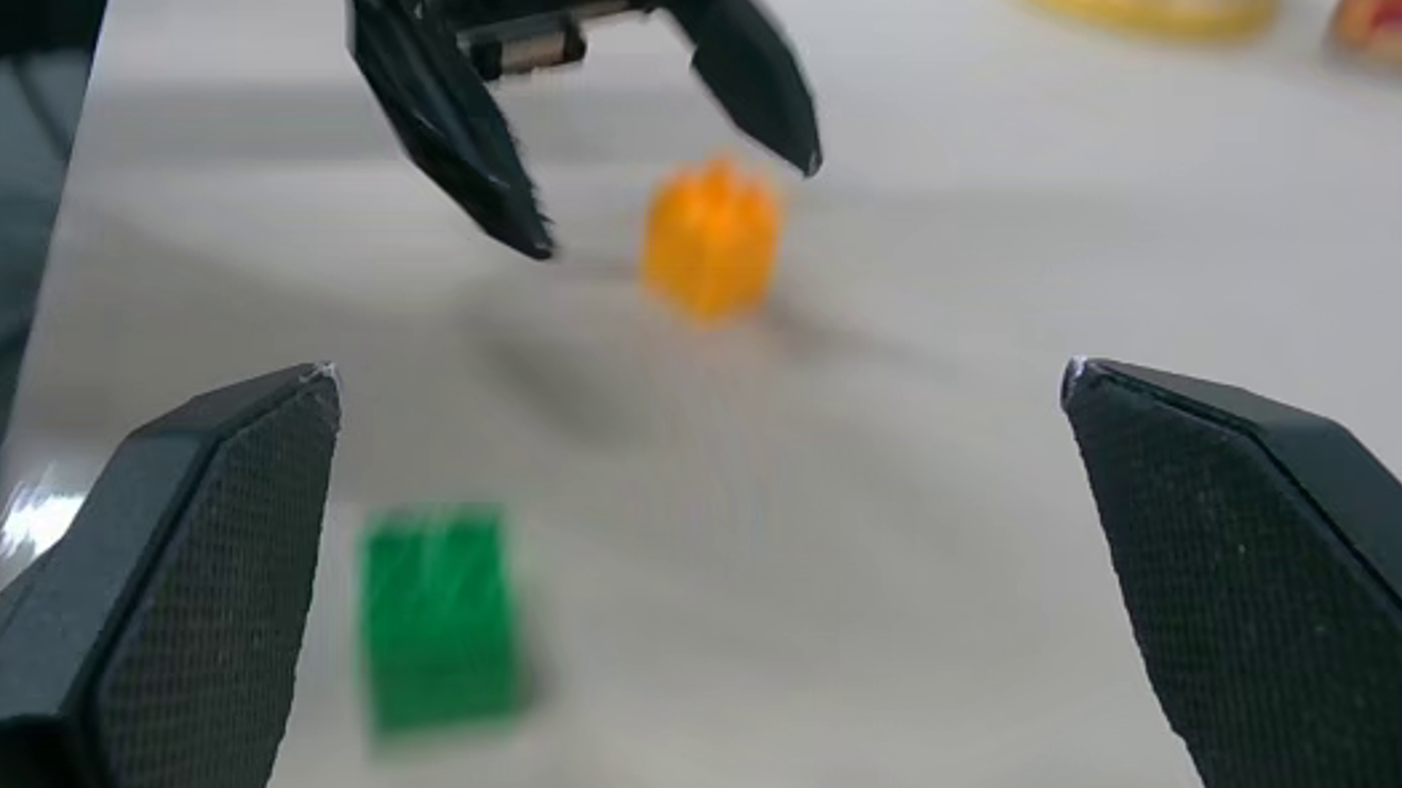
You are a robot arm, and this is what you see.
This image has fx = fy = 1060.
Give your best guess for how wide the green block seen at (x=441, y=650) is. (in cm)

3 cm.

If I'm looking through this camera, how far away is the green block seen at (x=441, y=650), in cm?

20 cm.

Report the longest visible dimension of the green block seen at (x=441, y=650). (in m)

0.04 m.

